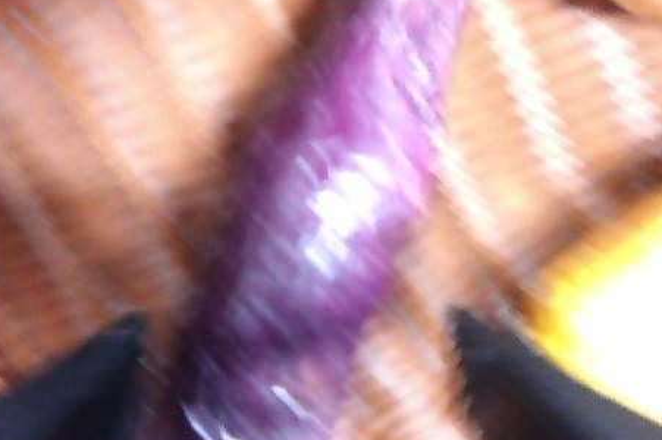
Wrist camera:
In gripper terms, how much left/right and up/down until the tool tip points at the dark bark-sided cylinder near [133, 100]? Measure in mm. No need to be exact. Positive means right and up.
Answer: No dark bark-sided cylinder in this image.
